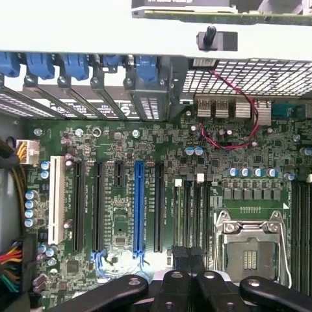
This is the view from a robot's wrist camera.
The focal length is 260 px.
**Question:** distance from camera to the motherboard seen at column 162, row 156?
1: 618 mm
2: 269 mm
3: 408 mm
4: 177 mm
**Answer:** 2

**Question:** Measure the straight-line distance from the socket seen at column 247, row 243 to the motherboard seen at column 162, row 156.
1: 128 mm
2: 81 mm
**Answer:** 1

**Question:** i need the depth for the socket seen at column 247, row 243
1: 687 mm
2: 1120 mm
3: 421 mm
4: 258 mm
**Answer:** 4

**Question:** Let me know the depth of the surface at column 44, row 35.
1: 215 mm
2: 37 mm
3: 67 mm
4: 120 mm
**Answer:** 4

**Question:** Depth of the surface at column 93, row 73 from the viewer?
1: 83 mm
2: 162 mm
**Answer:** 2

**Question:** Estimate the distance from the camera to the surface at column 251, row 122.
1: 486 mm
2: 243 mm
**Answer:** 2

